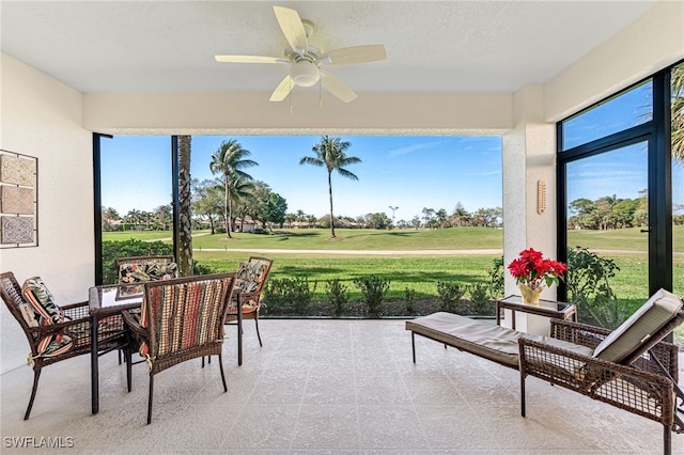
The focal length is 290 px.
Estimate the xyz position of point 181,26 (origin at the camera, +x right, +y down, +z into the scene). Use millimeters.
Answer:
(-1283, -1607, 2293)

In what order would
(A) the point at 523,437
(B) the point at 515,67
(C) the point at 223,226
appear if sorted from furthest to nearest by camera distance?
(C) the point at 223,226, (B) the point at 515,67, (A) the point at 523,437

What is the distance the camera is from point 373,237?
4.80 metres

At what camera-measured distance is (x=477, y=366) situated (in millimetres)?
2695

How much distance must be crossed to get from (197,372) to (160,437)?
32.3 inches

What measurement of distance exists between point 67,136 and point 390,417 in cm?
443

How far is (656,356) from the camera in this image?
1.90 metres

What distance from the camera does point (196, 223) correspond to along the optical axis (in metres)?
4.49

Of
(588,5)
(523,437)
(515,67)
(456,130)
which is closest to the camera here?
(523,437)

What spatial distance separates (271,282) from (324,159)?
2.13 m

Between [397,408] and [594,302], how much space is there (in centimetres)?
260

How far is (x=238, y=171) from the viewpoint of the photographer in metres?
4.66

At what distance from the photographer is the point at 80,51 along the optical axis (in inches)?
104

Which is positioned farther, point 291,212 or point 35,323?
point 291,212

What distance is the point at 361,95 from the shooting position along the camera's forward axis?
3539 mm

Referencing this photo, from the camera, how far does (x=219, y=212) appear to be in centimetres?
462

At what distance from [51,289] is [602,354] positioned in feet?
16.1

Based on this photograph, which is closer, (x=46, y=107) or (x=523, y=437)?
(x=523, y=437)

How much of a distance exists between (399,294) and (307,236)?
1738 mm

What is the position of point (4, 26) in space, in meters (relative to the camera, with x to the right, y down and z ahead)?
(-2.69, -1.61, 2.29)

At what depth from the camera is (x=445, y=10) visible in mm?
2133

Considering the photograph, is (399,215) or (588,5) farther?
(399,215)

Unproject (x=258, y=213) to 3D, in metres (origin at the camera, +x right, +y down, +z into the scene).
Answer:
(-1.38, -0.24, 4.73)
